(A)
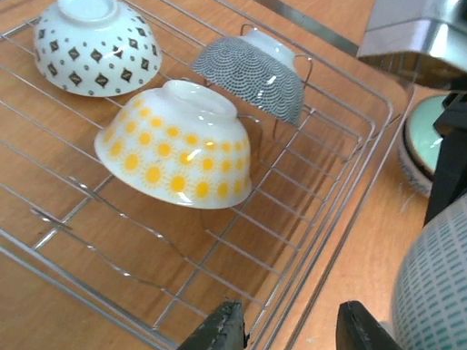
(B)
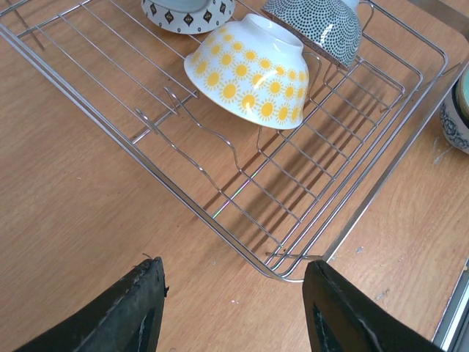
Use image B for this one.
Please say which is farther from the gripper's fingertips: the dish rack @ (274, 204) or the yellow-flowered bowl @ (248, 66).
dish rack

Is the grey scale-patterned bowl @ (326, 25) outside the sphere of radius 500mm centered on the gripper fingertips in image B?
nope

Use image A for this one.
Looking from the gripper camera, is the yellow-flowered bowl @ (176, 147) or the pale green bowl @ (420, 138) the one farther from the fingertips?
pale green bowl

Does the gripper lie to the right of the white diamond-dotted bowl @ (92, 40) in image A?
yep

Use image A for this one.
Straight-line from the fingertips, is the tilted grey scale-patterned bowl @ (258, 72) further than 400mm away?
nope

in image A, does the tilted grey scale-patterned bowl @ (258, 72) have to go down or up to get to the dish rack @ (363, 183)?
down

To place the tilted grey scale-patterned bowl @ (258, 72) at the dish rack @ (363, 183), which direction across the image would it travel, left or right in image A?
right

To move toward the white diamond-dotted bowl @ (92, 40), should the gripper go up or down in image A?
up

